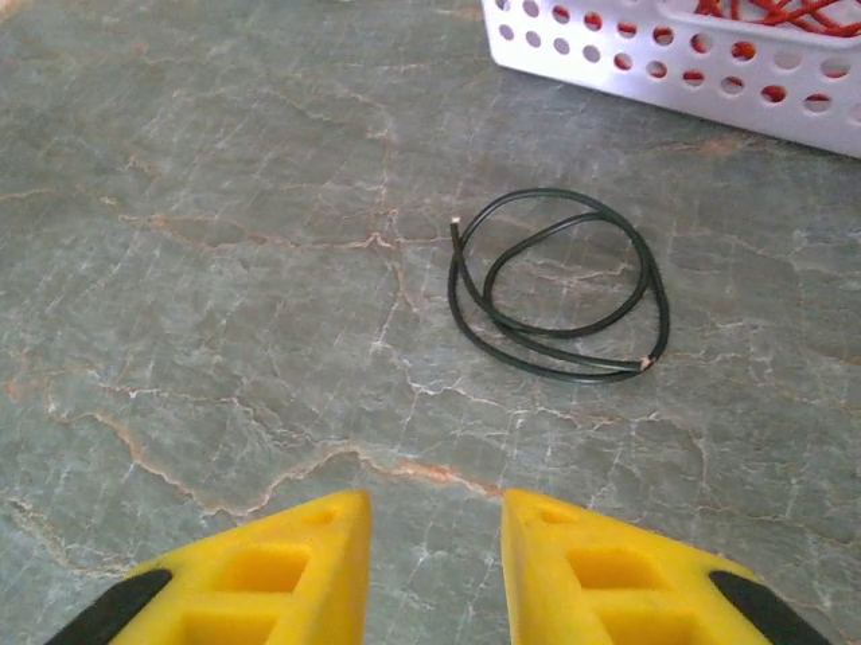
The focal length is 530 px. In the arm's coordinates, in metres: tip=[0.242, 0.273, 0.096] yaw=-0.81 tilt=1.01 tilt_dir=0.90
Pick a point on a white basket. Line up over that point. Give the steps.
White basket: pixel (787, 83)
Where the gripper would land: (496, 563)
Gap right in the picture ≈ 0.120 m
Gap up in the picture ≈ 0.152 m
Picture right, in the arm's axes = (cos(yaw), sin(yaw)) = (cos(-0.81), sin(-0.81)) = (0.689, -0.724)
Picture up, in the arm's axes = (-sin(yaw), cos(yaw)) = (0.724, 0.689)
Move = gap right · picture right + gap up · picture up = 0.120 · (0.689, -0.724) + 0.152 · (0.724, 0.689) = (0.193, 0.018) m
New position = tip + move = (0.242, 0.273) + (0.193, 0.018) = (0.435, 0.291) m
Distance to move = √(0.193² + 0.018²) = 0.194 m
Already lined up (within 0.02 m)? 0.194 ≥ 0.02, so no
